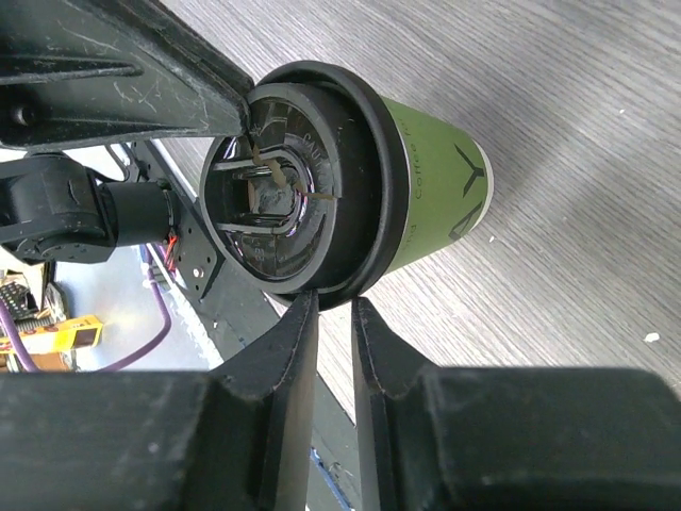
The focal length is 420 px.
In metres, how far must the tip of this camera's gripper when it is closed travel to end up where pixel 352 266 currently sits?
0.02

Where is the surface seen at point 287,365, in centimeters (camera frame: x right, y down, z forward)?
(-1.1, 2.2, 8.3)

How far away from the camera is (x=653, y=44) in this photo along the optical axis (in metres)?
0.16

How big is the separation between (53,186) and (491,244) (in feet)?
1.08

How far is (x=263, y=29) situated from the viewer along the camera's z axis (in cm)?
31.1

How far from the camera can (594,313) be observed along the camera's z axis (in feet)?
0.62

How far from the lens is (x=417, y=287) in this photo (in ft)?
0.82

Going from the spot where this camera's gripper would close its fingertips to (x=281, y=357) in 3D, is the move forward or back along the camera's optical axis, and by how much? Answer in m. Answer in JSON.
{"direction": "back", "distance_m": 0.061}

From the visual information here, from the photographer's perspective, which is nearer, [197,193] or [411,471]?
[411,471]

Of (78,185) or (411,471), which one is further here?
(78,185)

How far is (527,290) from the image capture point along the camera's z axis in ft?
0.68

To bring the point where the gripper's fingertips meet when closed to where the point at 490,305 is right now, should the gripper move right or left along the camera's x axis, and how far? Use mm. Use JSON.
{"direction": "right", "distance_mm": 82}

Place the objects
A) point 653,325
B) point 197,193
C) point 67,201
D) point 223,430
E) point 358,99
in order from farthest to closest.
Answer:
point 197,193 → point 67,201 → point 653,325 → point 358,99 → point 223,430

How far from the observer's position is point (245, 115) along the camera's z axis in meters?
0.14

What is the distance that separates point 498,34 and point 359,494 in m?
0.31

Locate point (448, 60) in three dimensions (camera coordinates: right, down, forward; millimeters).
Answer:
(56, -103, 218)

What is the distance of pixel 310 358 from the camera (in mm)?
105

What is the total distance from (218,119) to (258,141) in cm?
1.5

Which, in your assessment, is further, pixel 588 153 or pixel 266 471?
pixel 588 153

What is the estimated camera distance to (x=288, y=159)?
5.41 inches

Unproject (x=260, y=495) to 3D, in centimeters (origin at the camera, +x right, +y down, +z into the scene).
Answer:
(-1.2, 3.6, 6.1)

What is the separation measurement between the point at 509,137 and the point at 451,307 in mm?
96

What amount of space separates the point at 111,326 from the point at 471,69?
2.023ft

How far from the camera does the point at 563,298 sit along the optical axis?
0.20 meters

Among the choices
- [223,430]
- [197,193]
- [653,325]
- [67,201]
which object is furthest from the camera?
[197,193]

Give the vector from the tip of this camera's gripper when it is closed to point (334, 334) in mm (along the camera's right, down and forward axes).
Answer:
(-3, 40, 157)

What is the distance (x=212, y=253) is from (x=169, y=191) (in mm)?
86
